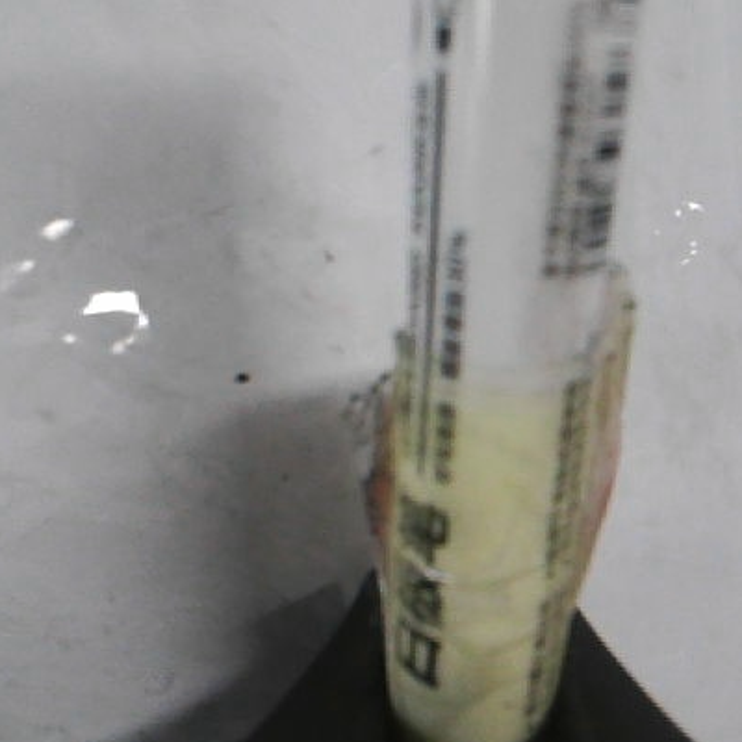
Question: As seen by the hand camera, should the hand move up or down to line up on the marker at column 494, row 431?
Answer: up

